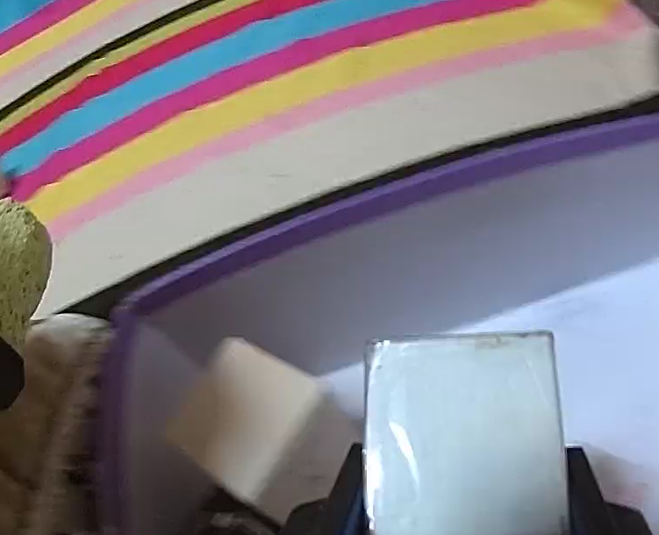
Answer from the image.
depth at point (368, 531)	9.3 cm
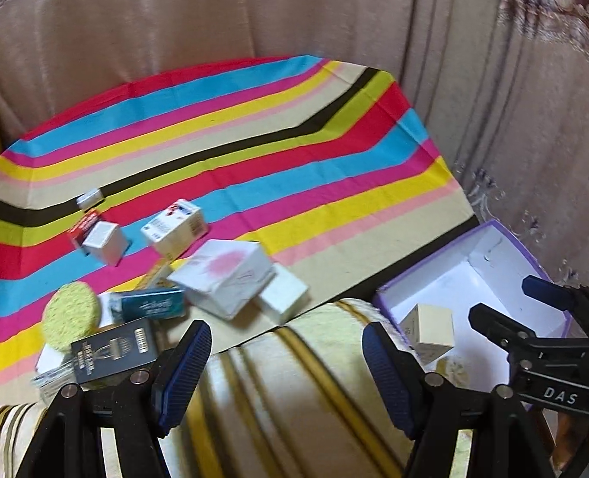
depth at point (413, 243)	32.8 cm
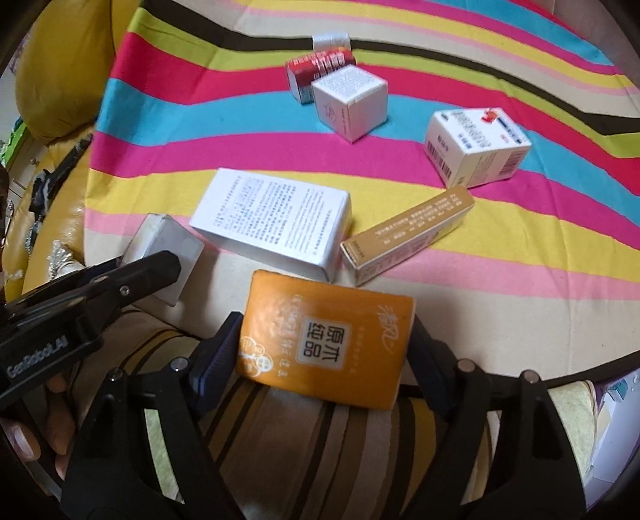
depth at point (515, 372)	10.6 cm
